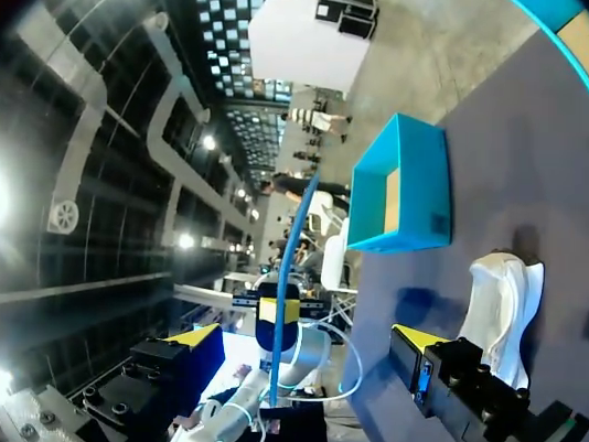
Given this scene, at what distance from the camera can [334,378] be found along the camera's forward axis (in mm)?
3171

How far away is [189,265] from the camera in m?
6.813

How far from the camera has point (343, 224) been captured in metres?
2.688

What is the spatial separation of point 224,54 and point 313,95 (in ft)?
9.788

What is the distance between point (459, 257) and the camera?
1.253 feet

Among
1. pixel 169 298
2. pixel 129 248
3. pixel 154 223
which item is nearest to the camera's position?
pixel 129 248

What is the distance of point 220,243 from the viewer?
7494 mm

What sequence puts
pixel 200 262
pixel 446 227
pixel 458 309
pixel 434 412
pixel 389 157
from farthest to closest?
pixel 200 262 > pixel 389 157 > pixel 446 227 > pixel 458 309 > pixel 434 412

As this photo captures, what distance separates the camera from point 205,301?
20.060ft

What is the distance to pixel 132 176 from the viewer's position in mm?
4403

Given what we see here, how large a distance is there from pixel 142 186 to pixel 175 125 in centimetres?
191.0

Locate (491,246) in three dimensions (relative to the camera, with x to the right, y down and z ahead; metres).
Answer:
(0.342, 0.034, 0.296)

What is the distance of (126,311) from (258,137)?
6821 mm

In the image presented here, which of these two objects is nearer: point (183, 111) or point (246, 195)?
point (183, 111)

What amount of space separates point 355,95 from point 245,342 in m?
5.594

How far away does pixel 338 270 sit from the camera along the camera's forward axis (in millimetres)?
1760

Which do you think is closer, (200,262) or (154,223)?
(154,223)

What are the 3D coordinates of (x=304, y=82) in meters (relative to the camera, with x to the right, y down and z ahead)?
(0.234, -3.899, 5.657)

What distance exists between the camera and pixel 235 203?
7.856 m

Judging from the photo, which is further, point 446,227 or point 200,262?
point 200,262

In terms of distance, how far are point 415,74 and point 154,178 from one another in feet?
19.229

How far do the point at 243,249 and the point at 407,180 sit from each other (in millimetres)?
7455

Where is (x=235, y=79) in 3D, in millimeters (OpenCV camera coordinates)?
(-1847, -4376, 6048)
